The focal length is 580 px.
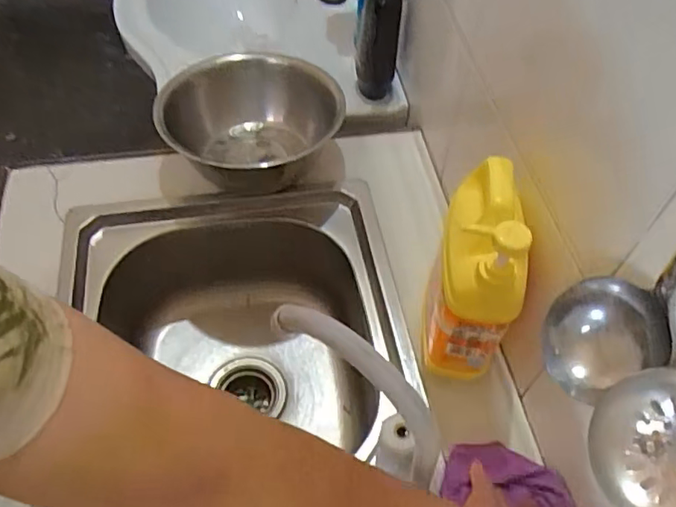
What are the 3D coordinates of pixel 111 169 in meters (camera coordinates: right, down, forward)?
(-0.320, -0.118, 0.812)

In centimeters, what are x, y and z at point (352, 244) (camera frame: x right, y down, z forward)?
(1.9, -1.3, 77.7)

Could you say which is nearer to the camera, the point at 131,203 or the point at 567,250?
the point at 567,250

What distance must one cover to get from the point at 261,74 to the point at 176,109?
14.0cm

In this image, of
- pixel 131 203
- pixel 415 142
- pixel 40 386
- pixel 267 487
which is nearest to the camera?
pixel 40 386

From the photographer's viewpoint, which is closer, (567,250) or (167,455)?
(167,455)

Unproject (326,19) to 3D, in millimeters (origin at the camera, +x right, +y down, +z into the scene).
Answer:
(-24, -478, 1176)

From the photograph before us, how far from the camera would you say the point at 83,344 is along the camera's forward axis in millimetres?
277

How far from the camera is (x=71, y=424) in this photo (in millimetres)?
267

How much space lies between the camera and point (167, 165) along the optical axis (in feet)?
2.65

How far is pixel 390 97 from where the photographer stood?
0.96 m

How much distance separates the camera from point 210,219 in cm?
78.0

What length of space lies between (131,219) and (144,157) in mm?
108

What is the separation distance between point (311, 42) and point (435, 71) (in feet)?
1.07

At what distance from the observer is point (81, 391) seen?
0.885 feet

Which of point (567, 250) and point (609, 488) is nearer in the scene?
point (609, 488)

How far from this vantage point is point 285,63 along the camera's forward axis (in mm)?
836

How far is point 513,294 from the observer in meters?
0.49

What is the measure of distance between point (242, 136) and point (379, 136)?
207 millimetres

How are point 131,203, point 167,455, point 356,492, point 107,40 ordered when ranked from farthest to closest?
point 107,40 → point 131,203 → point 356,492 → point 167,455

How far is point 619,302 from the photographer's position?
1.321ft

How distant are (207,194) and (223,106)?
0.16 meters

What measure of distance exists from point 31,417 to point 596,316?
0.36 m
